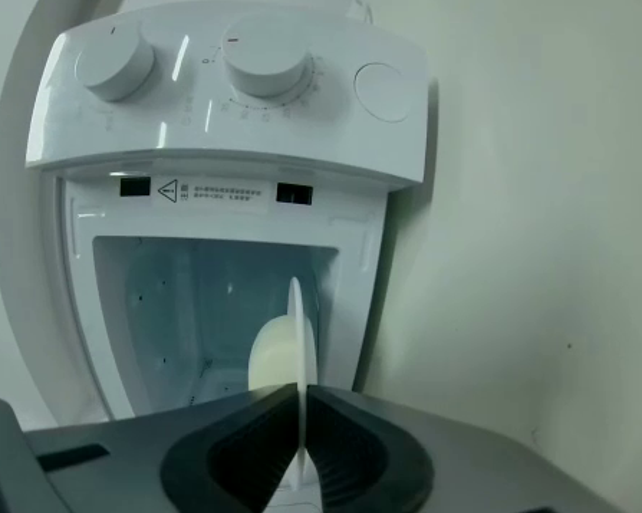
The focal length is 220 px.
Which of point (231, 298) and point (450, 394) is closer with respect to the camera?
point (450, 394)

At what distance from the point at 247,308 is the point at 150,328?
0.662 ft

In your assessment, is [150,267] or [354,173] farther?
[150,267]

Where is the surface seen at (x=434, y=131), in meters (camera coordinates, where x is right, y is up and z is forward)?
(0.076, 0.085, 0.129)

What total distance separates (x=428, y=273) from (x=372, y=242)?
44 mm

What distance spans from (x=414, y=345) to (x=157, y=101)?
0.210 metres

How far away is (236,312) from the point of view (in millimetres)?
404

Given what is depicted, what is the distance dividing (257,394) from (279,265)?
321 millimetres

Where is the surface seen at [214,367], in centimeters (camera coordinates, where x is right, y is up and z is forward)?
(-22.1, -22.6, 38.4)

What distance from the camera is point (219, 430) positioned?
54 mm

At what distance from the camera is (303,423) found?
0.091 m

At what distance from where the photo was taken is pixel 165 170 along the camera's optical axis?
10.9 cm

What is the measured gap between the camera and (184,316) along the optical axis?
1.080 feet

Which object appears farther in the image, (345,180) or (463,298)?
(345,180)

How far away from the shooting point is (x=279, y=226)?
137 millimetres

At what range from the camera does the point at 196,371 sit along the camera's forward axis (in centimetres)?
34.5

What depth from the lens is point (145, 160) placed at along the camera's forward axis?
92 mm
